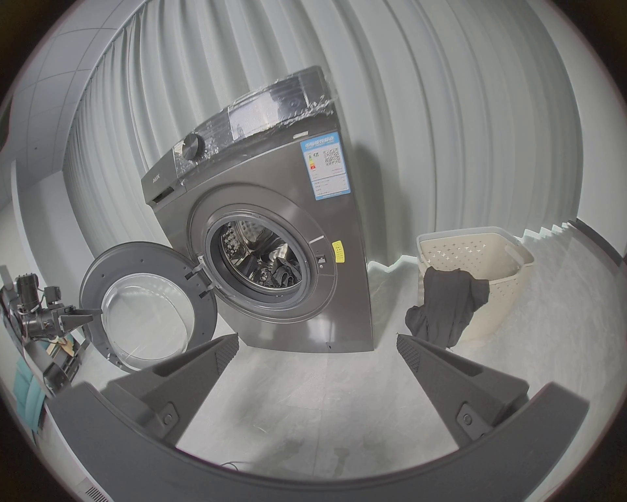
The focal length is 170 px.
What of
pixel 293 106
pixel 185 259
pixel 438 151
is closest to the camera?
pixel 293 106

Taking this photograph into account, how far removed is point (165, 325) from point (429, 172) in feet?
4.091

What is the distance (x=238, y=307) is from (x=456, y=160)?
1194mm

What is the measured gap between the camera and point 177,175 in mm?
327

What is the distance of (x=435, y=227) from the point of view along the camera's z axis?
2.875ft

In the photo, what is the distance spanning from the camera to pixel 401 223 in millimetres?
901

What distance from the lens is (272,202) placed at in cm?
34.9

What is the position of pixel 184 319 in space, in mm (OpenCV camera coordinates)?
(-422, 223, 448)

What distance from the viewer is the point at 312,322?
0.534 m

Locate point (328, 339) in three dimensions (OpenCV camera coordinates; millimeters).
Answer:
(53, 321, 572)

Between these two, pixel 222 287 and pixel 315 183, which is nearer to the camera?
pixel 315 183

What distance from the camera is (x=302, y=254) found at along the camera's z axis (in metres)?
0.402

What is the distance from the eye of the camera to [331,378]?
1.800 ft

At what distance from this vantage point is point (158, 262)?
1.246ft

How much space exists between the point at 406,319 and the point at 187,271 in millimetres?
737

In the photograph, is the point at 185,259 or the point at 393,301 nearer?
the point at 185,259

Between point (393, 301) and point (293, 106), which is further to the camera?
point (393, 301)

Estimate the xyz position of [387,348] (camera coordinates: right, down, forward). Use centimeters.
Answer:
(29.4, 39.0, 59.0)

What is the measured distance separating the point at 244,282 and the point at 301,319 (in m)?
0.244

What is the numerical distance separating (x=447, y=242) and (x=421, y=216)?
32.6 centimetres

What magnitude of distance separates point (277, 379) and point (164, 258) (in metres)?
0.616

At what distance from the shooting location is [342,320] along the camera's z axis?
0.503m

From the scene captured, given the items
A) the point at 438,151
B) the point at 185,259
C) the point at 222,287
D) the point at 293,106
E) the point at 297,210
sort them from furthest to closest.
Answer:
the point at 438,151 > the point at 222,287 > the point at 185,259 > the point at 297,210 > the point at 293,106
